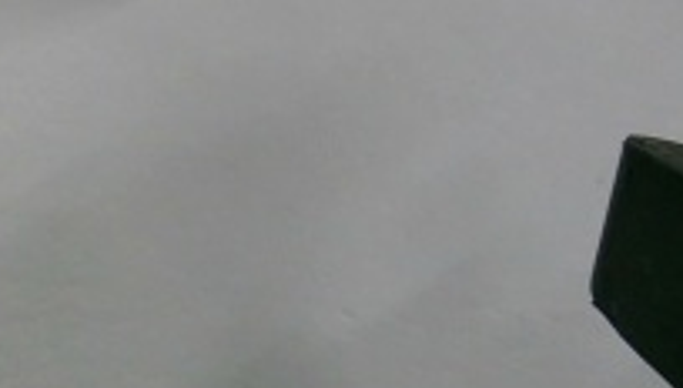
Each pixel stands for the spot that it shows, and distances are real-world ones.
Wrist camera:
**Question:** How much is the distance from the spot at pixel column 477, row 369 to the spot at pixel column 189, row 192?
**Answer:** 7.4 cm.

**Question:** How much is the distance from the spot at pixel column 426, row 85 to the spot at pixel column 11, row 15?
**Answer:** 11.6 cm.

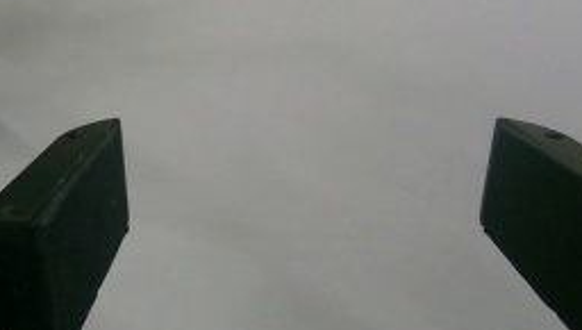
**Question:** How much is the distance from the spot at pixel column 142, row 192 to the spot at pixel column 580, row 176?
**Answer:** 17.6 cm.

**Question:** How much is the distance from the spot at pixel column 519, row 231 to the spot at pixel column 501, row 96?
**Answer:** 13.6 cm.

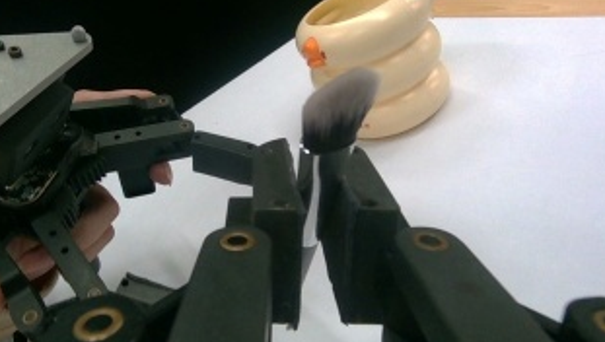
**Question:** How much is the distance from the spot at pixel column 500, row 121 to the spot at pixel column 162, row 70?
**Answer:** 109.0 cm.

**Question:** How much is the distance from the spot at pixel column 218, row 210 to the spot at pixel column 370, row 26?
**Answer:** 18.4 cm.

